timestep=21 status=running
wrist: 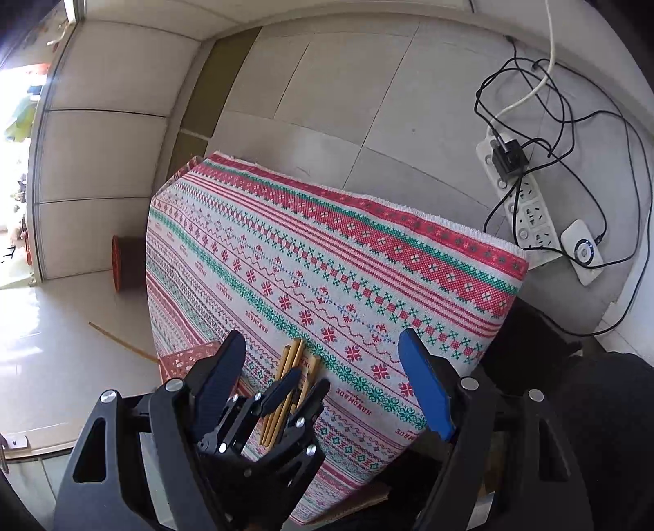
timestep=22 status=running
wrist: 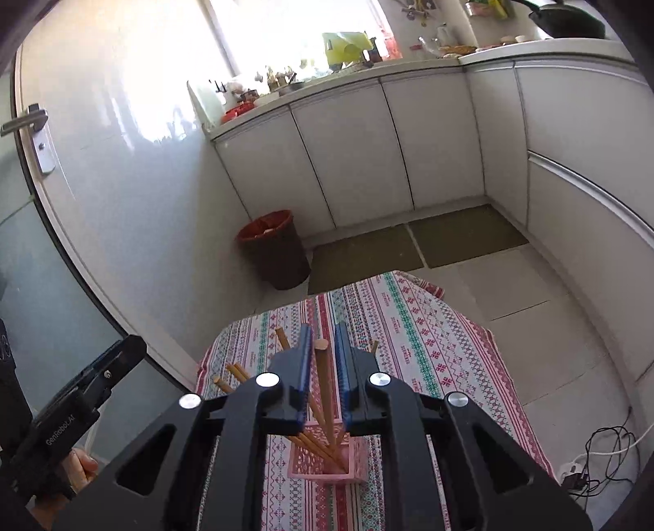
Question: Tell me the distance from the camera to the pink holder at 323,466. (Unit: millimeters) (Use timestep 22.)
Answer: 250

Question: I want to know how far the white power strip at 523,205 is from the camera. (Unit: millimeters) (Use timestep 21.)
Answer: 275

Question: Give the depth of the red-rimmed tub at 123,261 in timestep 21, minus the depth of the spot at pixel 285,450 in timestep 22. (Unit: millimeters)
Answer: 482

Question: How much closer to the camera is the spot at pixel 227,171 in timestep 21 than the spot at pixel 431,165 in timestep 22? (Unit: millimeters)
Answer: 691

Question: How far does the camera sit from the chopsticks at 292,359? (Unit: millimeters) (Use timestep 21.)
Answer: 249

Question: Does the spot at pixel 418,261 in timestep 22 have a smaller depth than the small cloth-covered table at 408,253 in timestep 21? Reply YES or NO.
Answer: NO.

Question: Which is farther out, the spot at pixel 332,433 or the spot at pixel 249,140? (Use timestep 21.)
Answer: spot at pixel 249,140

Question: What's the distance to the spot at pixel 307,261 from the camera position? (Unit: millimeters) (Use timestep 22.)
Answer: 1161

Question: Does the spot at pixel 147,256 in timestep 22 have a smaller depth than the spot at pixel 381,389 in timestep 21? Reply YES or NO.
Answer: NO.

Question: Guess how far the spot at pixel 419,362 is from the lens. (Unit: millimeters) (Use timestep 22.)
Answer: 377

